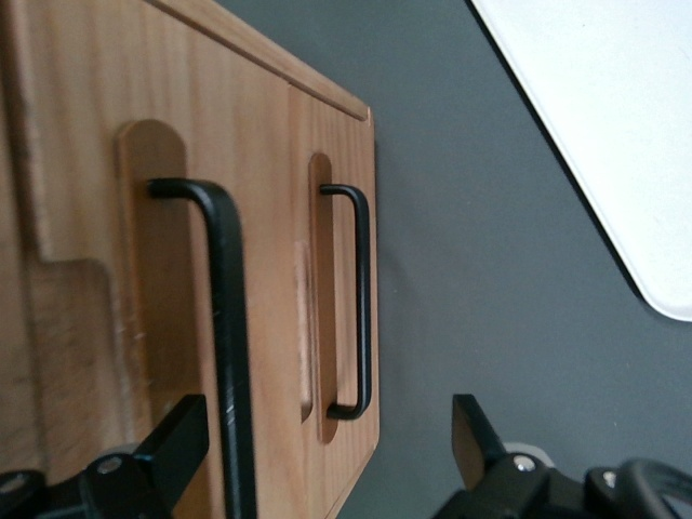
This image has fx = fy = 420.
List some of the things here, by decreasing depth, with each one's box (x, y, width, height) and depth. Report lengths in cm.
- white board: [471, 0, 221, 321]; 33.4 cm
- wooden cabinet: [0, 0, 378, 519]; 13.8 cm

